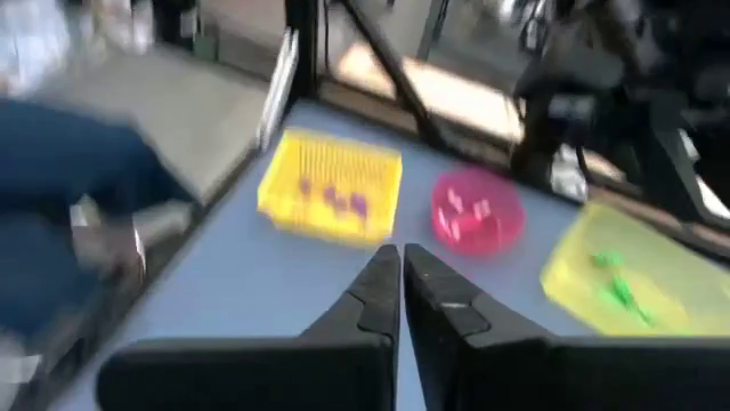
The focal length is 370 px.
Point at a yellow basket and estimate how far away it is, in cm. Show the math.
Pixel: (331, 183)
Opposite edges: (319, 235), (341, 140)
Size in the image = sqrt((341 - 319)^2 + (235 - 140)^2) = 98 px
Actual size ≈ 12.3 cm
Depth = focal length * actual size / size in the image = 370 * 12.3 / 98 = 46.4 cm
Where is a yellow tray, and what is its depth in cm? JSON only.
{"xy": [678, 284], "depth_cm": 45.3}
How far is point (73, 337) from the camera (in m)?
0.336
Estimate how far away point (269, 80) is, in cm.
58.7
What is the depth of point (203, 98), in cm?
170.6
